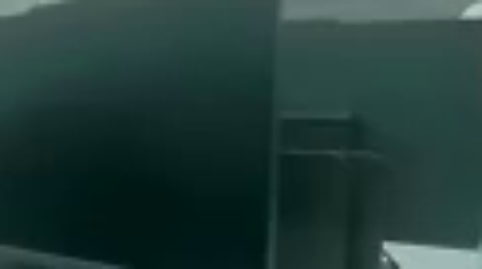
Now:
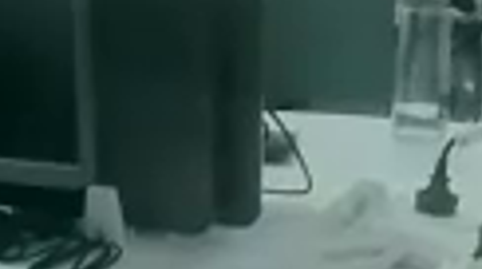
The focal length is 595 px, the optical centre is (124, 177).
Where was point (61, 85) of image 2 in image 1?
[257, 236]
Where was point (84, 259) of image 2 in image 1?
out of view
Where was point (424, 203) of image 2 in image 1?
out of view
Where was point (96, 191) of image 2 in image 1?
out of view
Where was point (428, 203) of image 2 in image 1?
out of view
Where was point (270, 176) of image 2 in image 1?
out of view
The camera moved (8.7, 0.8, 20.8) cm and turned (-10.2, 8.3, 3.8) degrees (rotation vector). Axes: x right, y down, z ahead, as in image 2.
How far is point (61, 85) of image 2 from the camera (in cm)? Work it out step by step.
Match in image 1: (257, 236)
Lens distortion: small
Corrected for the turn = (257, 236) rotated by (10.2, -8.3, -3.8) degrees = (169, 124)
Parallax in x = 169 − 61 = 108 px
Pixels from centre = 169 − 124 = 45 px
Depth = (focal length × move right − pixels from centre × move ahead) ÷ parallax = (595 × 8.7 − 45 × 20.8) ÷ 108 = (5176.5 − 936) ÷ 108 = 4240.5 ÷ 108 = 39.3 cm
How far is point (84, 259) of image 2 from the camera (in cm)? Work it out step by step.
Match in image 1: out of view, so can't triangulate
Depth ≈ 55.1 cm
